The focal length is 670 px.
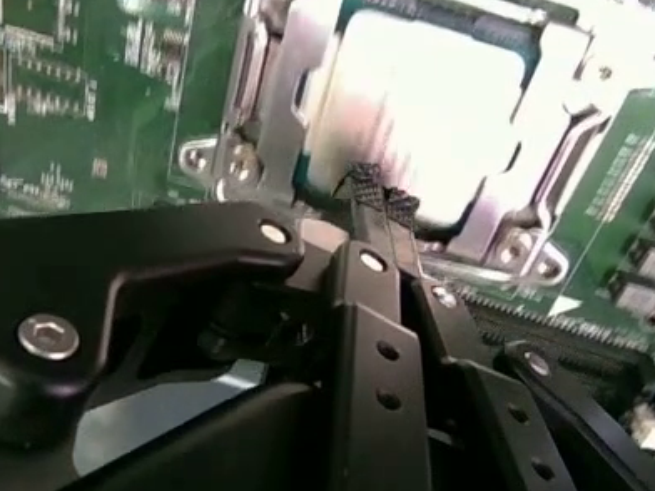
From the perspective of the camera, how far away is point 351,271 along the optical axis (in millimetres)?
111

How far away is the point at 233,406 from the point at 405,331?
31mm

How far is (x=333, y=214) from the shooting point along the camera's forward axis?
158 millimetres

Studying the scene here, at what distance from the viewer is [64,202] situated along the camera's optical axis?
18.3 centimetres

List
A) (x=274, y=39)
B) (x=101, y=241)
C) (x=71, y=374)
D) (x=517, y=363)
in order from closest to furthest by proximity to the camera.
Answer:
(x=71, y=374) < (x=101, y=241) < (x=517, y=363) < (x=274, y=39)

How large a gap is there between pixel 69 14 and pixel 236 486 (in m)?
0.128

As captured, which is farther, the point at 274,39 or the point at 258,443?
the point at 274,39

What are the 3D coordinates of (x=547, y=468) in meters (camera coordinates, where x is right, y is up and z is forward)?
(0.028, -0.028, 0.084)

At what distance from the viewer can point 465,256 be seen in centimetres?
16.6

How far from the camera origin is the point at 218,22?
0.151 metres

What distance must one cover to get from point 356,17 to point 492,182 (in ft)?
0.158

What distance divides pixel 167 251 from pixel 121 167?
3.51 inches

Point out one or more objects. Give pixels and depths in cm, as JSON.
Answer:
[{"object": "motherboard", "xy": [0, 15], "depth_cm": 15.7}]

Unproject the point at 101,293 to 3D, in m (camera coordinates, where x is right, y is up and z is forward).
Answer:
(-0.028, -0.006, 0.080)

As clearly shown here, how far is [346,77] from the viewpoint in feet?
0.476

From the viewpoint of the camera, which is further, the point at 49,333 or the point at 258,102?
the point at 258,102

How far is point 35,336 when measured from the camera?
7.0 centimetres

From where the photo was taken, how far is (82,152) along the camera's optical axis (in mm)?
174
